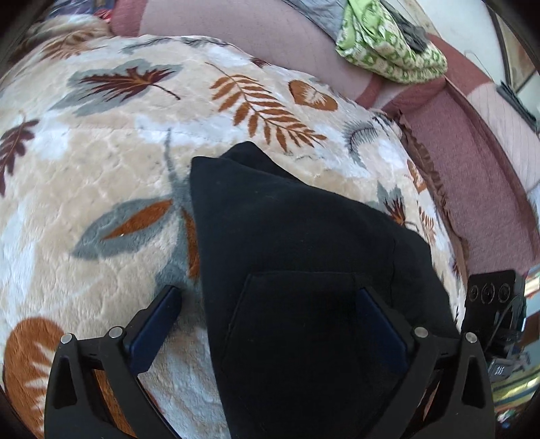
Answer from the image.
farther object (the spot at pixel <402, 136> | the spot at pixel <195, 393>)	the spot at pixel <402, 136>
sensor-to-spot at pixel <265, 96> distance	23.6 cm
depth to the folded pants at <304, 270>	11.1 cm
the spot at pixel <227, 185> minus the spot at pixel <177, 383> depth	5.0 cm
